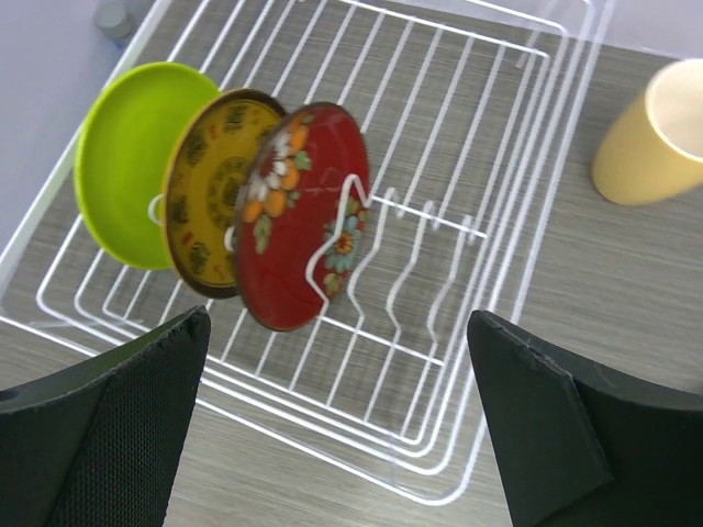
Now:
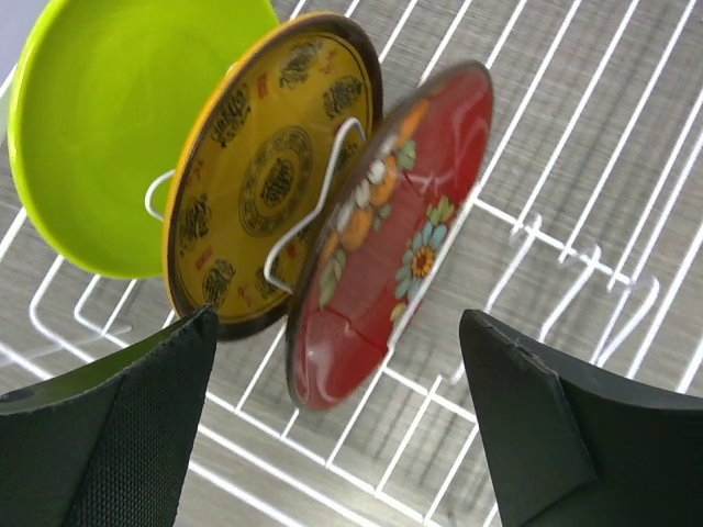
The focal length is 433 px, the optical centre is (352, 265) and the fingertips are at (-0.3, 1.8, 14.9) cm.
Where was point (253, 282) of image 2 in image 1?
[223, 263]
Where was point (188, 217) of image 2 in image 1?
[175, 208]
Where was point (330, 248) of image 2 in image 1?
[254, 210]
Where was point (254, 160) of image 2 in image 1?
[214, 177]
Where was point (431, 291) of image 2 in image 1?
[362, 268]
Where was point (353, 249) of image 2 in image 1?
[275, 216]
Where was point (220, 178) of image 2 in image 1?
[193, 186]
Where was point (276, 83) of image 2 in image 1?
[222, 131]
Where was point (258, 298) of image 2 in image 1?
[228, 275]
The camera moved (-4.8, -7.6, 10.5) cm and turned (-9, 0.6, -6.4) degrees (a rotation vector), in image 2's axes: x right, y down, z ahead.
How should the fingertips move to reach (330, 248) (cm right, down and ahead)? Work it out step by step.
In image 1: (254, 210)
Lens distortion: small
Without the rotation = (254, 210) rotated by (9, -0.6, 6.4) degrees = (257, 127)
Disparity in y = 127 - 248 = -121 px
Pixels from centre = 127 - 265 = -138 px
Depth = (focal length * move down - pixels from centre * move ahead) / disparity = (433 * (-7.6) - (-138) * 10.5) / (-121) = (-3290.8 - (-1449)) / (-121) = -1841.8 / (-121) = 15.2 cm
Right of the camera = (x - centre x) * depth / focal length = (330 - 352) * 15.2 / 433 = -0.8 cm
Down from the camera = (y - centre y) * depth / focal length = (248 - 265) * 15.2 / 433 = -0.6 cm
Offset = (right, down, depth) - fingertips = (-0.8, -0.6, 15.2) - (-0.3, 1.8, 14.9) = (-0.5, -2.4, 0.3) cm
Would the fingertips close on that exact spot? no
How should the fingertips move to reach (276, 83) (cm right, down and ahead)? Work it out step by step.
In image 1: (222, 131)
Lens distortion: small
Without the rotation = (222, 131) rotated by (9, -0.6, 6.4) degrees = (229, 36)
Disparity in x = 229 - 276 = -47 px
Pixels from centre = 229 - 352 = -123 px
Depth = (focal length * move right - pixels from centre * move ahead) / disparity = (433 * (-4.8) - (-123) * 10.5) / (-47) = (-2078.4 - (-1291.5)) / (-47) = -786.9 / (-47) = 16.7 cm
Right of the camera = (x - centre x) * depth / focal length = (276 - 352) * 16.7 / 433 = -2.9 cm
Down from the camera = (y - centre y) * depth / focal length = (83 - 265) * 16.7 / 433 = -7.0 cm
Offset = (right, down, depth) - fingertips = (-2.9, -7.0, 16.7) - (-0.3, 1.8, 14.9) = (-2.6, -8.8, 1.8) cm
Would the fingertips close on that exact spot? no
